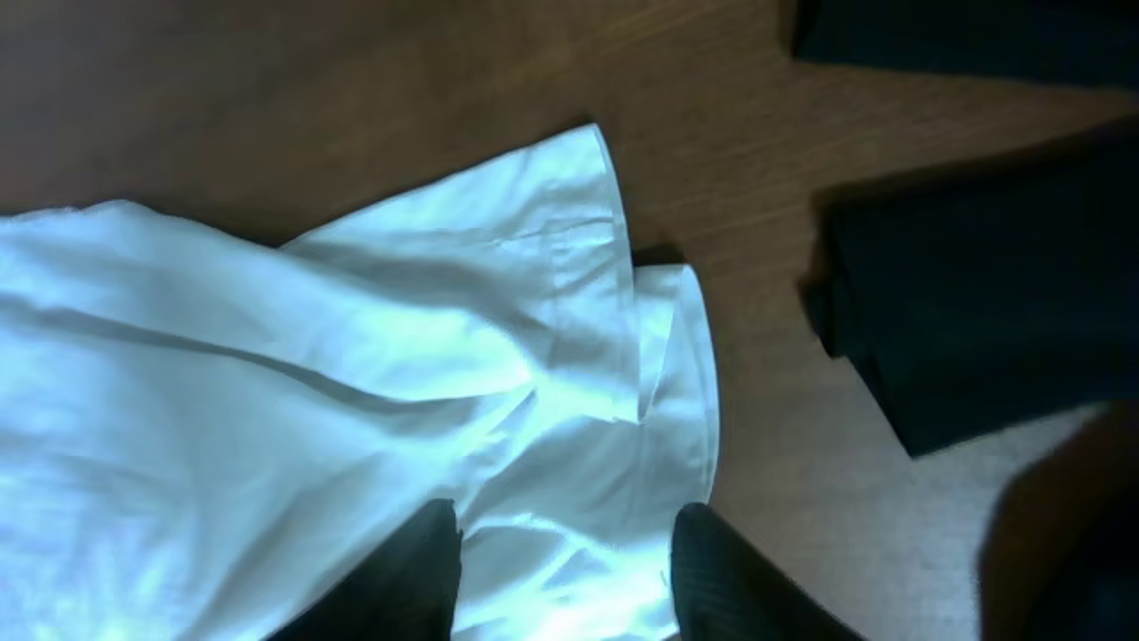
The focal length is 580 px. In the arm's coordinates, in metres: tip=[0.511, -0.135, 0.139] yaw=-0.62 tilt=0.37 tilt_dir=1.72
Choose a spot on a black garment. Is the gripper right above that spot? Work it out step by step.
Black garment: pixel (974, 305)
Going straight down, the gripper lands at: (658, 354)
Offset right in the image ≈ 0.104 m
Offset up in the image ≈ 0.024 m
Image right, in the arm's axes = (cos(yaw), sin(yaw)) = (cos(-0.62), sin(-0.62)) = (0.814, -0.581)
Image up, in the arm's axes = (-sin(yaw), cos(yaw)) = (0.581, 0.814)
Move = offset right × image right + offset up × image up = 0.104 × (0.814, -0.581) + 0.024 × (0.581, 0.814) = (0.099, -0.041) m
Goal = tip + move = (0.511, -0.135) + (0.099, -0.041) = (0.610, -0.176) m
Distance to move = √(0.099² + (-0.041)²) = 0.107 m
Lined up (within 0.02 m)? 0.107 ≥ 0.02, so no
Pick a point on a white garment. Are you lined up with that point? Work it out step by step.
White garment: pixel (258, 392)
Going straight down, the gripper lands at: (658, 354)
Offset right in the image ≈ -0.191 m
Offset up in the image ≈ -0.032 m
Image right, in the arm's axes = (cos(yaw), sin(yaw)) = (cos(-0.62), sin(-0.62)) = (0.814, -0.581)
Image up, in the arm's axes = (-sin(yaw), cos(yaw)) = (0.581, 0.814)
Move = offset right × image right + offset up × image up = -0.191 × (0.814, -0.581) + (-0.032) × (0.581, 0.814) = (-0.174, 0.085) m
Goal = tip + move = (0.511, -0.135) + (-0.174, 0.085) = (0.337, -0.050) m
Distance to move = √((-0.174)² + 0.085²) = 0.194 m
Lined up (within 0.02 m)? 0.194 ≥ 0.02, so no
